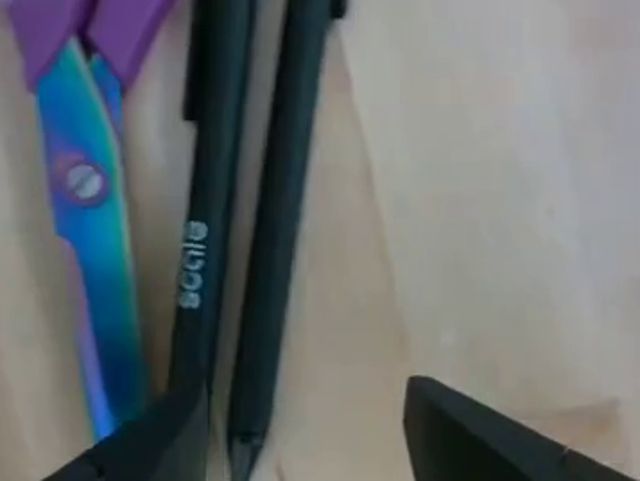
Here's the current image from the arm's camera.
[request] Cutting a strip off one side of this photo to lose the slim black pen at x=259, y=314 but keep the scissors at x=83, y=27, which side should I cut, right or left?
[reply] right
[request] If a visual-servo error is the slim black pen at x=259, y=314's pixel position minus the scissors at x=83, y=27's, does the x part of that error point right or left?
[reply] right
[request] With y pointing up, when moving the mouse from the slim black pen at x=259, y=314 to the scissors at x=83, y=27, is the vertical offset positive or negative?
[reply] positive
